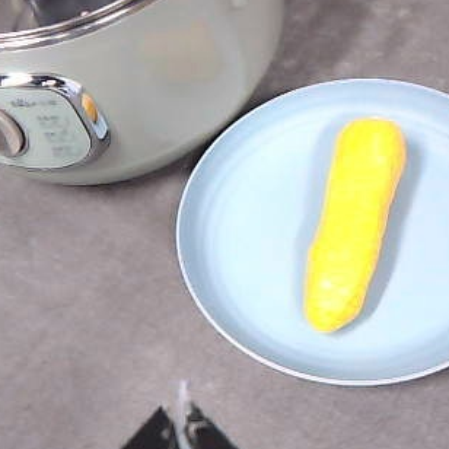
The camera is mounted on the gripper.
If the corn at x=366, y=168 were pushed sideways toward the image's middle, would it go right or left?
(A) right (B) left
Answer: B
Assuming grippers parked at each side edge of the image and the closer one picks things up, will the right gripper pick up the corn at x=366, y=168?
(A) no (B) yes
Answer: B
